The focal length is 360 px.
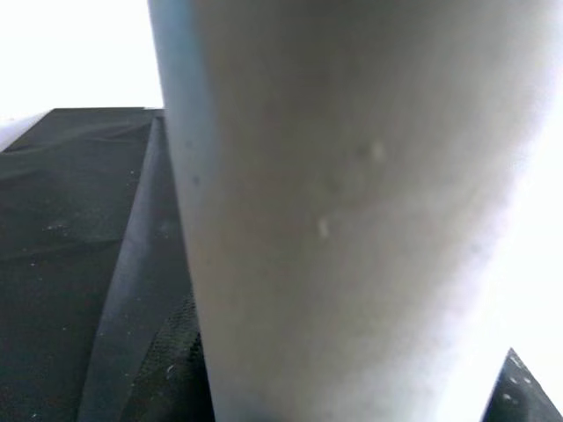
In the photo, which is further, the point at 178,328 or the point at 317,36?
the point at 178,328

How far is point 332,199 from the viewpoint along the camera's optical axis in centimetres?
4.7

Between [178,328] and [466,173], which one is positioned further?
[178,328]

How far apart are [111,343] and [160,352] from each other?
20.2 centimetres

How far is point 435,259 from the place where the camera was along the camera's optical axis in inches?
1.96

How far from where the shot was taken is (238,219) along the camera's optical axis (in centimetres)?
5.2

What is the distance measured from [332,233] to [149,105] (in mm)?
679

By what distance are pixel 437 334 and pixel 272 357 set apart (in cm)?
2.7

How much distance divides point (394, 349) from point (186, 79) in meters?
0.051

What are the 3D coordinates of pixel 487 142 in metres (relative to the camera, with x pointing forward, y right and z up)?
(0.044, 0.025, 0.008)

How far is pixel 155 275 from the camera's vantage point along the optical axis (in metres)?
0.289

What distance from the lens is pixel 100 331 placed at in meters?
0.243

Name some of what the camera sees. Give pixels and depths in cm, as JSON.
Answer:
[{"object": "leg", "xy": [352, 211], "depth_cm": 4.7}]

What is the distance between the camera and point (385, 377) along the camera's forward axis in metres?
0.058

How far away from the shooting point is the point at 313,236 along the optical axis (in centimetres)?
4.9

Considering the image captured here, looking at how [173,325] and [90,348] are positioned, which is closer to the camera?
[173,325]

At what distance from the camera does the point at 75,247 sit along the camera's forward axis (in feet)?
1.026

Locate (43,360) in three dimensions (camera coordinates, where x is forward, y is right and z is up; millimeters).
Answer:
(223, -149, -96)
